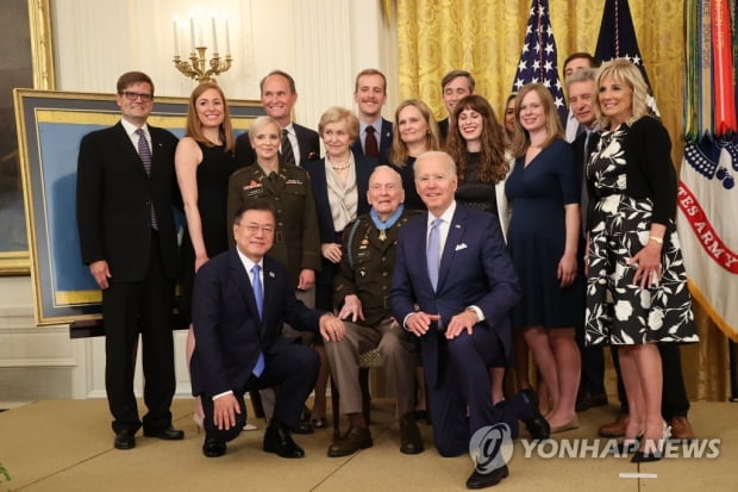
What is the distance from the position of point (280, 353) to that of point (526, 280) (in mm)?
1181

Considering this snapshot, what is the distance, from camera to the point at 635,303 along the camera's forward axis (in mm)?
3596

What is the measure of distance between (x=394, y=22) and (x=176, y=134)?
5.38 feet

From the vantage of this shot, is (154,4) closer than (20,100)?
No

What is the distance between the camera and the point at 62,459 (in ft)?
13.7

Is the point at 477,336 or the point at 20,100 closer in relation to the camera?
the point at 477,336

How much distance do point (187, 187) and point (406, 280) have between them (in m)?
1.21

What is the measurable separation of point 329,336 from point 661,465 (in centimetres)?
147

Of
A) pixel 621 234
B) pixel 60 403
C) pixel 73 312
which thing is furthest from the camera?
pixel 60 403

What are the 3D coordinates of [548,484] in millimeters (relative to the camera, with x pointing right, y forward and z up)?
(648, 3336, -861)

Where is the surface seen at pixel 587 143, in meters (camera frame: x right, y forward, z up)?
(0.97, 4.09, 0.45)

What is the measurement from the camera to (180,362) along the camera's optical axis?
232 inches

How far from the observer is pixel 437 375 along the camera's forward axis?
151 inches

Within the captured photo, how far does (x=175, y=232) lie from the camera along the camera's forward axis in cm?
441

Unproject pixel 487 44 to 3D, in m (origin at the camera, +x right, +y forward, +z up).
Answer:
(0.71, 5.55, 1.21)

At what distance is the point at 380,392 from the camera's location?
5645 mm

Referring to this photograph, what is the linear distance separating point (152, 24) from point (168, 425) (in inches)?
111

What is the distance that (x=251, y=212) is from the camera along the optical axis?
393 centimetres

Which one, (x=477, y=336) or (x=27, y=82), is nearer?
(x=477, y=336)

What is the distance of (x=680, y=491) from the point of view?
3186mm

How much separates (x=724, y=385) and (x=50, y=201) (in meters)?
3.84

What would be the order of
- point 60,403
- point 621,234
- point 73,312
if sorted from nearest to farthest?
1. point 621,234
2. point 73,312
3. point 60,403

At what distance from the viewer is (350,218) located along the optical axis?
457 cm
